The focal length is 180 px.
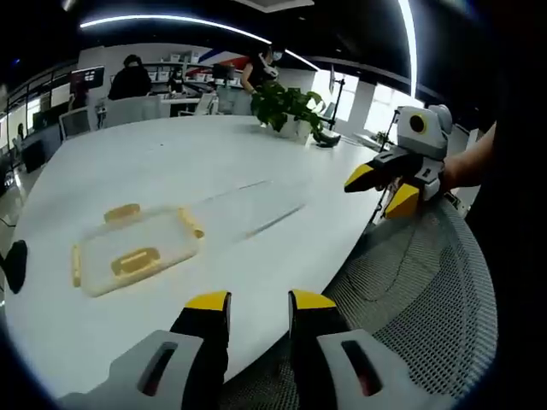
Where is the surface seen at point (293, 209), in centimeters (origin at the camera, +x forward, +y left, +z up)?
(35.0, -5.0, -0.6)

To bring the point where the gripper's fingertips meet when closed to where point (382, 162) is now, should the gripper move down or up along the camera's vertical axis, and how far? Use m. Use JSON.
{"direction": "up", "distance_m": 0.108}

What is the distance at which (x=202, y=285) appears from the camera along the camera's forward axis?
0.596ft

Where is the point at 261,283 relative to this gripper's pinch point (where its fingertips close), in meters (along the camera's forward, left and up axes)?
(0.079, 0.005, -0.041)

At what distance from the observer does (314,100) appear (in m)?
0.78

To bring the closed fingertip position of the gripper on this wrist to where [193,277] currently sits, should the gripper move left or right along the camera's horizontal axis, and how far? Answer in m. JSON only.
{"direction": "left", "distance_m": 0.084}

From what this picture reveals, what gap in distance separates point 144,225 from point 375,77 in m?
6.68

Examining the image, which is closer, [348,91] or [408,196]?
[408,196]

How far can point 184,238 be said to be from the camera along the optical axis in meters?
0.23

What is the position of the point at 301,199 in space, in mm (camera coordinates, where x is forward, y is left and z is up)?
(389, -72, 16)

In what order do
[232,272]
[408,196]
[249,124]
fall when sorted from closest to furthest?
1. [408,196]
2. [232,272]
3. [249,124]

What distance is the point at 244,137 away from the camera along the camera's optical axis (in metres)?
0.73

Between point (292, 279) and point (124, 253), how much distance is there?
0.23 metres

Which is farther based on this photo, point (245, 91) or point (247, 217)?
point (245, 91)

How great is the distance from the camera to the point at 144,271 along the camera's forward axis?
6.42 inches

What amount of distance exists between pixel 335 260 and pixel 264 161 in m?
0.37

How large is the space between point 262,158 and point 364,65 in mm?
5763

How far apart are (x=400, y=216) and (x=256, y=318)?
17.8cm

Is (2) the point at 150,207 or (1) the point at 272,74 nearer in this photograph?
(2) the point at 150,207

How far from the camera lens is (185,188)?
330mm

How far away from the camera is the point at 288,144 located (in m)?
0.76

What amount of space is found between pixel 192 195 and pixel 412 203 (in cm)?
33.6

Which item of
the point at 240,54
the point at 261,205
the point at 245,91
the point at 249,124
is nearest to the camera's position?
the point at 261,205

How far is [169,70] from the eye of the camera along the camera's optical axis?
3.69 m

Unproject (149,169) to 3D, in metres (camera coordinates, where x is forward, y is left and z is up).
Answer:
(0.362, 0.282, 0.089)

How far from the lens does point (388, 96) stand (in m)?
4.02

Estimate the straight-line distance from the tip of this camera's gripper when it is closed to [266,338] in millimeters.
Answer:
85
